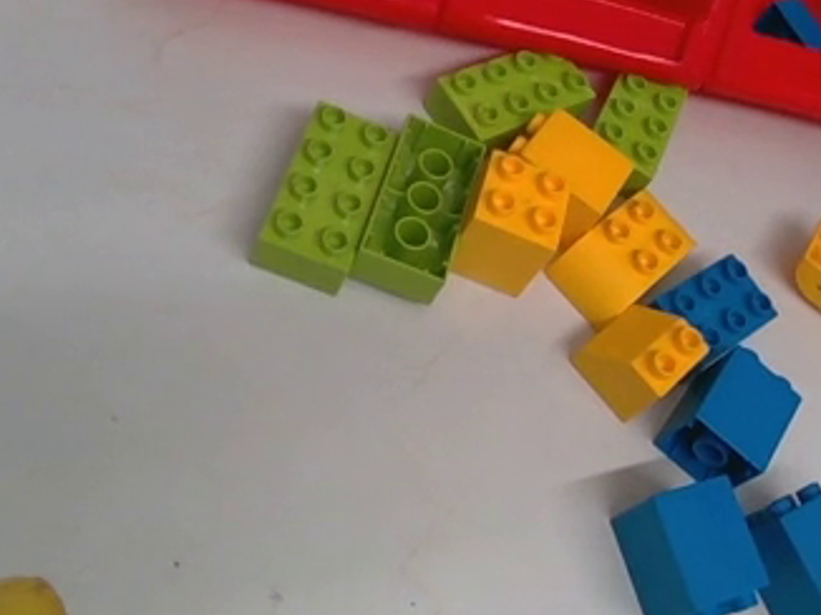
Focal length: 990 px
(1) If the picture were mirrored top-to-bottom, would the blue lego @ (x=688, y=550) then sit nearer the top edge than the lime green lego @ (x=308, y=240)?
Solution: yes
(2) In a mirror-image copy of this photo, is the lime green lego @ (x=308, y=240) to the left or right of the blue lego @ (x=688, y=550)?
Solution: right
(3) If the frame were rotated by one half-turn, where would the lime green lego @ (x=308, y=240) sit relative to the blue lego @ (x=688, y=550), left or right?
Solution: right
